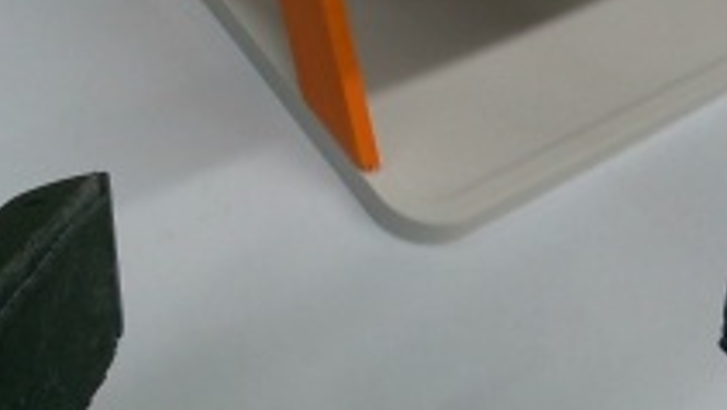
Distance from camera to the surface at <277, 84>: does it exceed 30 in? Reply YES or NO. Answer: NO
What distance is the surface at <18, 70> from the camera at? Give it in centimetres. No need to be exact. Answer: ~27 cm
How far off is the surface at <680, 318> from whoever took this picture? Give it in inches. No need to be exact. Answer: ~10 in
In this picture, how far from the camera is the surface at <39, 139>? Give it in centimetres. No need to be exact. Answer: ~25 cm
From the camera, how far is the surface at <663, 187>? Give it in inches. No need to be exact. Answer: ~11 in
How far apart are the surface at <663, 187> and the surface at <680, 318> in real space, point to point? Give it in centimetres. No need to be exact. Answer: ~5 cm
